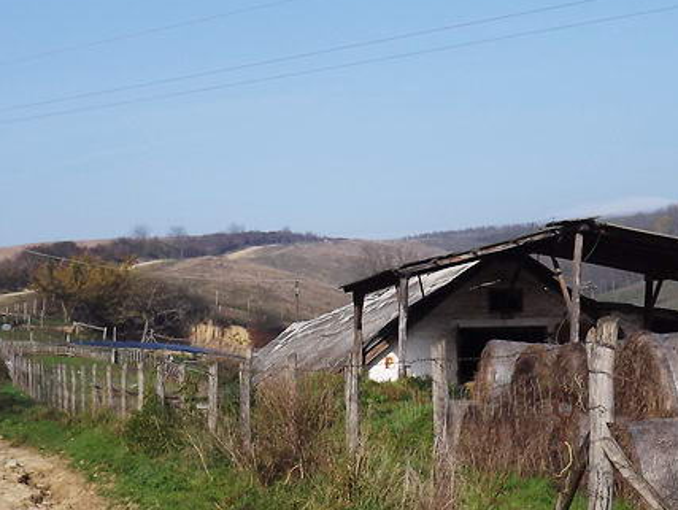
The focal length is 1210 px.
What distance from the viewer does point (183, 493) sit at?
1537cm

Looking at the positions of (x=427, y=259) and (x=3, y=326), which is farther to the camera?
(x=3, y=326)

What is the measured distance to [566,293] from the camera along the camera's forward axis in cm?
2583

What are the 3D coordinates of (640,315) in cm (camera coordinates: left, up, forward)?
(-752, -150, 3056)

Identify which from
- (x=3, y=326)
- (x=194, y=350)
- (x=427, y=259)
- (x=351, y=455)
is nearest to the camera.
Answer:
(x=351, y=455)

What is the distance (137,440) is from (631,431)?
9.42 meters

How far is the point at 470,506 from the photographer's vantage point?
11012mm

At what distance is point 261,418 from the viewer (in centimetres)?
1451

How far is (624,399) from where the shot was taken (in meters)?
15.9

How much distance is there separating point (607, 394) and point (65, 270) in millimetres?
72261

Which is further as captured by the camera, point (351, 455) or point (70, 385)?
point (70, 385)

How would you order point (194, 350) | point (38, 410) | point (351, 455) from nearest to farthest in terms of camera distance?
point (351, 455), point (38, 410), point (194, 350)

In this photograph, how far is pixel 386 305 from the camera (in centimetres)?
3553

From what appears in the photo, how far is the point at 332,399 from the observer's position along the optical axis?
14.3m

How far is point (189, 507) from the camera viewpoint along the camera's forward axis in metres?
14.3

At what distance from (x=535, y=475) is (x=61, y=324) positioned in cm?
6408

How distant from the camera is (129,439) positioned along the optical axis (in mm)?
20449

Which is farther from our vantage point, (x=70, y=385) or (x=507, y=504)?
(x=70, y=385)

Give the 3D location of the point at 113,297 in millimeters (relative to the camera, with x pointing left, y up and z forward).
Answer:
(14468, -2758, 77608)

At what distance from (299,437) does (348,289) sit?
572 inches

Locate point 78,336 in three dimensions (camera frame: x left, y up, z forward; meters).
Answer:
(15.22, -4.74, 70.68)

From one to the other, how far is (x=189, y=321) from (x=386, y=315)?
153ft

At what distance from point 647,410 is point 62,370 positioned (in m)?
18.8
